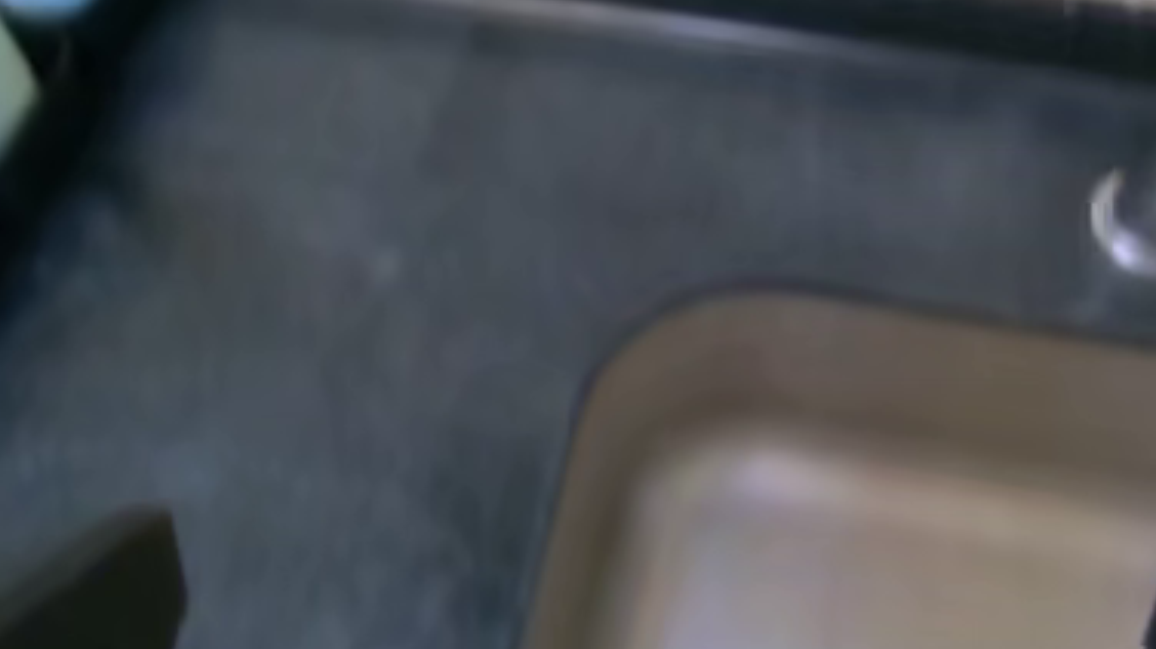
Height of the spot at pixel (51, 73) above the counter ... 1.5 in.
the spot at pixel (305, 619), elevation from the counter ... 0.0 in.
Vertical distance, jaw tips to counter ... 10.7 in.
